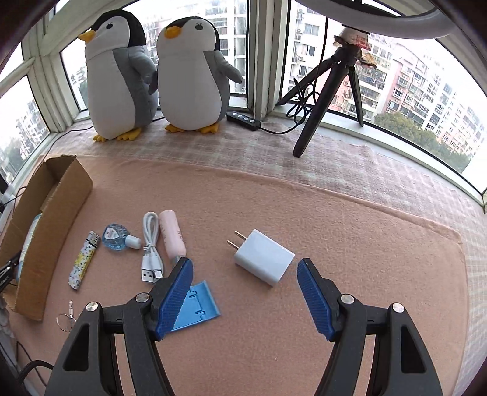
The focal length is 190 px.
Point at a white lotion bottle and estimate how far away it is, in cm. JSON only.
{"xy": [168, 221], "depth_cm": 18.6}
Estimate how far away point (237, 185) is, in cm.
23.7
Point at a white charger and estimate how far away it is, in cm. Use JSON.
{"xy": [259, 255], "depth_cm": 16.5}
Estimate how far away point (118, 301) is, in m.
0.153
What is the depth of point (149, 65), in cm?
22.5
